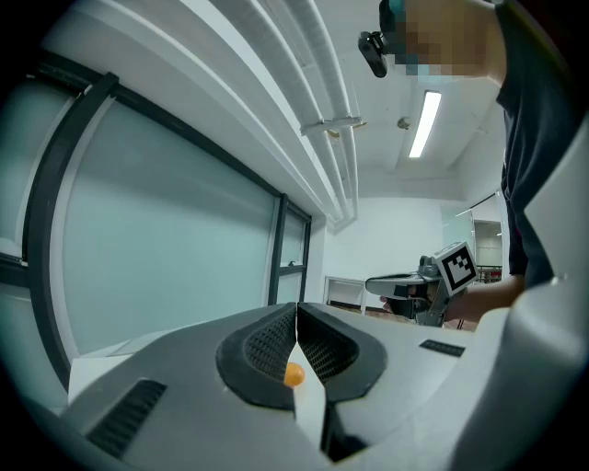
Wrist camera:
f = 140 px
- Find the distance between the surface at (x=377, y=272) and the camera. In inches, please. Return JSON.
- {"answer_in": 103.7}
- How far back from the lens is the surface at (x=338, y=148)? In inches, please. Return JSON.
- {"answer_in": 98.8}
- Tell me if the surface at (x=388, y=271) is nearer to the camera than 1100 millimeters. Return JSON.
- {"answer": false}
